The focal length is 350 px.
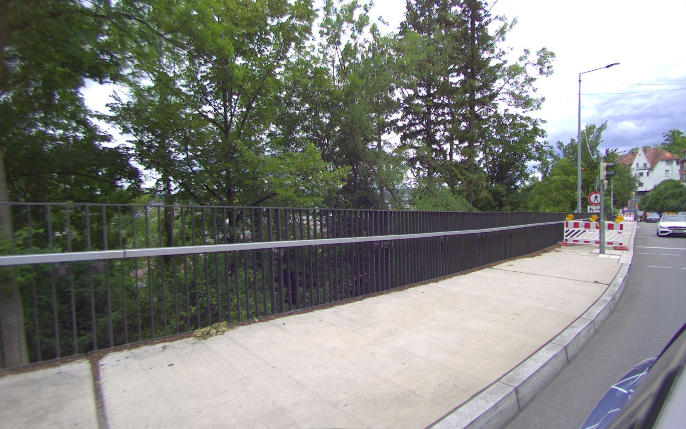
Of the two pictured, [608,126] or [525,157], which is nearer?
[525,157]

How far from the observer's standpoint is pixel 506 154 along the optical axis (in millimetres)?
18326

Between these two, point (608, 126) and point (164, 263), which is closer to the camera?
point (164, 263)

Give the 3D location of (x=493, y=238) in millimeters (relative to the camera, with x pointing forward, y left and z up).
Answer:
(9092, -3981, -702)

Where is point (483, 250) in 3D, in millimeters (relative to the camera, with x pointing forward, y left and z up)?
(8564, -3510, -941)

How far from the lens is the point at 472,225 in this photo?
8.12 metres

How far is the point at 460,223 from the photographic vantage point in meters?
7.71

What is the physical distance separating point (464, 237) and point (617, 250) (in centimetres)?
945

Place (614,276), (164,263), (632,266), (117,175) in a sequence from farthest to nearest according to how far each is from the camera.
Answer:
(164,263) → (117,175) → (632,266) → (614,276)

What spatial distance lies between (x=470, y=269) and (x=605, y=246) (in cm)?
829

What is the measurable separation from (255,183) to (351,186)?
290 inches

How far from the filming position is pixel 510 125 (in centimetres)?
1944

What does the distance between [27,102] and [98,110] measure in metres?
4.32

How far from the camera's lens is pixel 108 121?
9399 millimetres

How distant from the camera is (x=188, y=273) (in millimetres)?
7436

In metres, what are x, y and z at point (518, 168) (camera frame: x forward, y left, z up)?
(18.54, -9.42, 2.11)

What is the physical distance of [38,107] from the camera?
11.1 m

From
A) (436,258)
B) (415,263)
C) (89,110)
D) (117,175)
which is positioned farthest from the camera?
(117,175)

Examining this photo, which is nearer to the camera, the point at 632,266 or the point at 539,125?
the point at 632,266

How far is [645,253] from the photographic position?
42.2ft

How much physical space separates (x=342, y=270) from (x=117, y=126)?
8.88 meters

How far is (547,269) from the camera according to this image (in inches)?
317

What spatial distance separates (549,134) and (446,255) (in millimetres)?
15705
